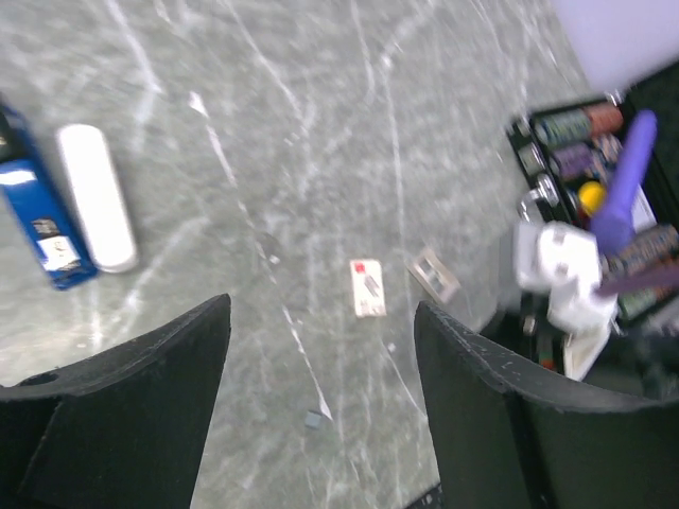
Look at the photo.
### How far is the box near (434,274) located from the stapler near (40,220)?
350 millimetres

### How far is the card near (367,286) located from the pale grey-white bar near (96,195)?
234 millimetres

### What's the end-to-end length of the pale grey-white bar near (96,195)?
109 millimetres

